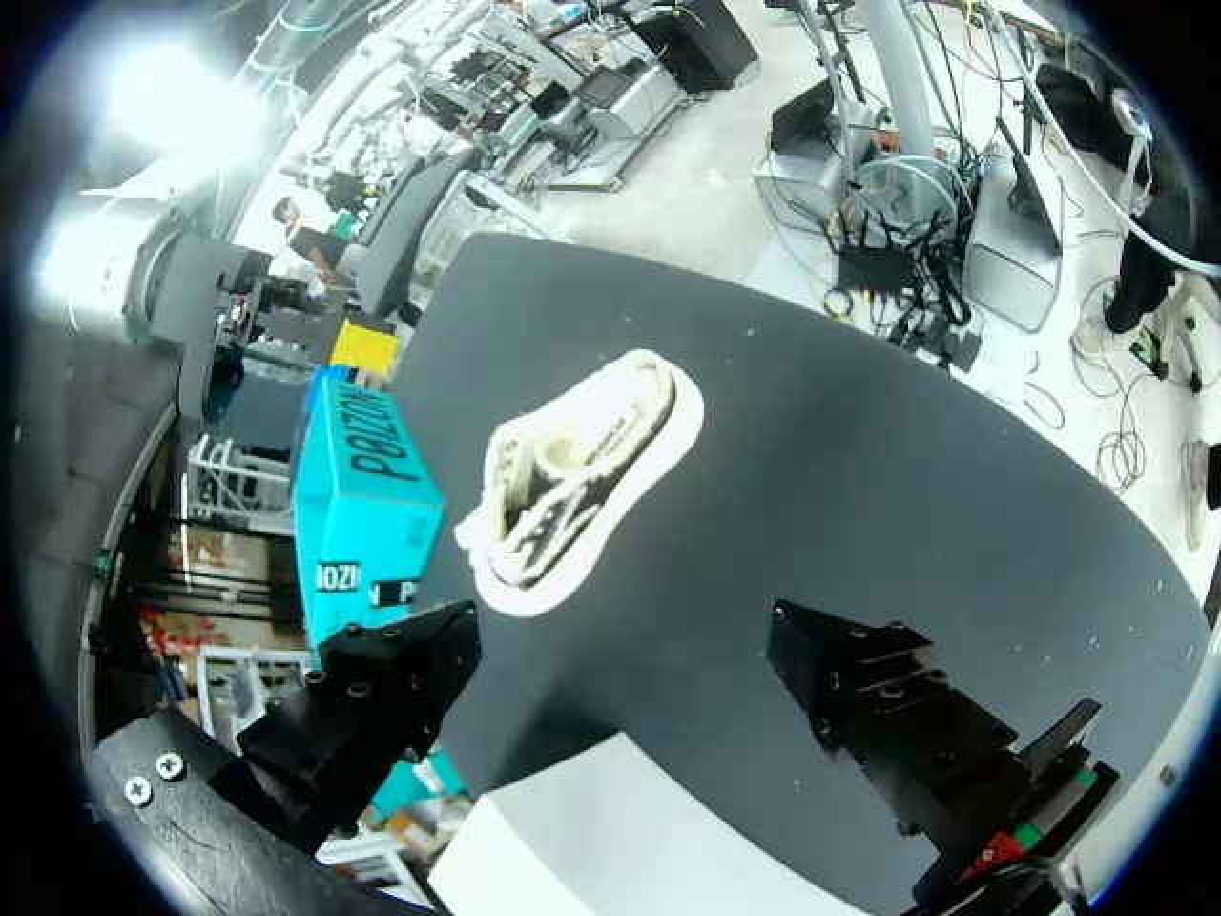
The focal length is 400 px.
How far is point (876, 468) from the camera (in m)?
0.21
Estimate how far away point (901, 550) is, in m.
0.20
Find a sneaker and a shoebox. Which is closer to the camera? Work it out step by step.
Sneaker: pixel (579, 481), depth ≈ 24.6 cm
Shoebox: pixel (367, 497), depth ≈ 40.6 cm
Comparison: 24.6 < 40.6
Answer: sneaker
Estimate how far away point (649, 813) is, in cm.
20.7
